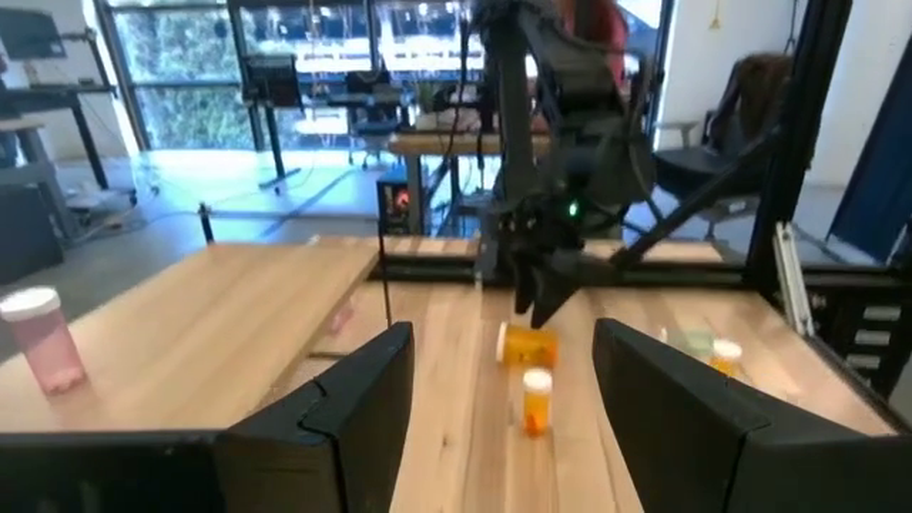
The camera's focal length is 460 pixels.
The Euclidean distance from the gripper fingertips to the pink bottle located at (30, 307) is 30.4 centimeters.
To aim directly at the round white cap located at (536, 378), the end effector must shift, in its own camera frame, down.
Taken left-right from the claw, the round white cap located at (536, 378) is located 5.9 centimeters right.
